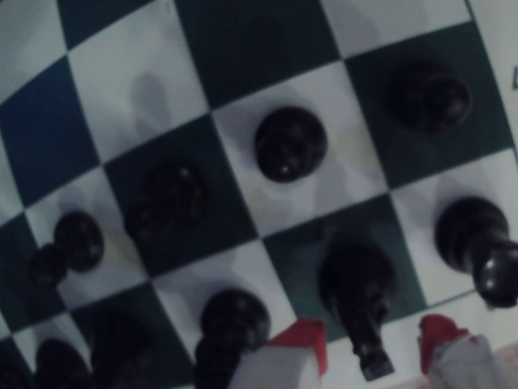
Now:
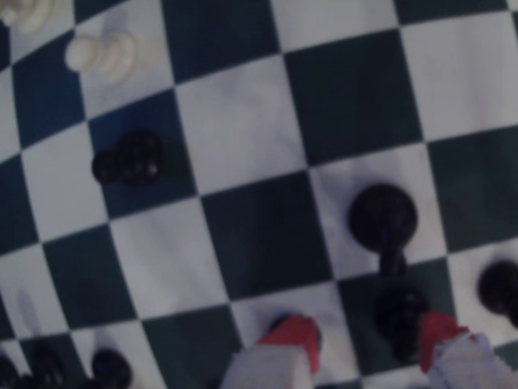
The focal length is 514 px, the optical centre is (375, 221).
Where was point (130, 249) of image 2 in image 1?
out of view
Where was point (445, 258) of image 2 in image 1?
[212, 115]
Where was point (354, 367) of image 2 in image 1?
[143, 265]
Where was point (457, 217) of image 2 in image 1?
[218, 64]
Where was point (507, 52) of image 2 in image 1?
out of view
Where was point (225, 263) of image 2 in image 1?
[18, 168]
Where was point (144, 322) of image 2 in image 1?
out of view
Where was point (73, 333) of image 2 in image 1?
out of view
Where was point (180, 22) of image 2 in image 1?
out of view
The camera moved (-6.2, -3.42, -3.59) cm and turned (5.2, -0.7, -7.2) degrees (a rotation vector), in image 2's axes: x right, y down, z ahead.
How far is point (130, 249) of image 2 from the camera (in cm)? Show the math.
In image 1: out of view, so can't triangulate
Depth: about 16.0 cm
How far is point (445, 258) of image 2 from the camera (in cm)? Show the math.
In image 1: (212, 115)
Lens distortion: too large to triangulate
Depth: about 16.8 cm
